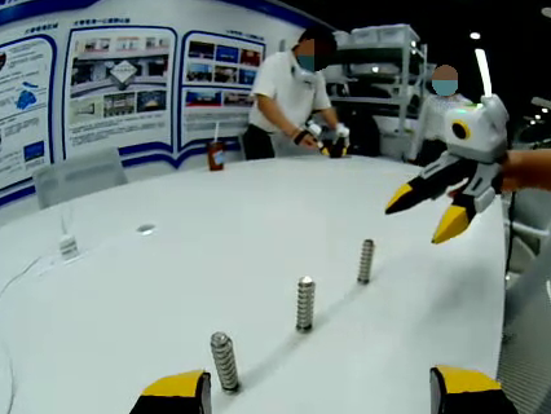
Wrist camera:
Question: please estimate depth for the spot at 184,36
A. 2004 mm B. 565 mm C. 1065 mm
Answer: A.

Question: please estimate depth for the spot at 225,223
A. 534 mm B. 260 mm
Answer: A.

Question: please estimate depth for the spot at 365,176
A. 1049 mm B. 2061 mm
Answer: A.

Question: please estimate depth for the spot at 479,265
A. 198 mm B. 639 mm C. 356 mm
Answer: C.

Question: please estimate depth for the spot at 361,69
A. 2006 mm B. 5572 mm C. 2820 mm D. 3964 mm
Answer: C.

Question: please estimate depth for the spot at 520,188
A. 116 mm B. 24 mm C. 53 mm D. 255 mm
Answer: D.

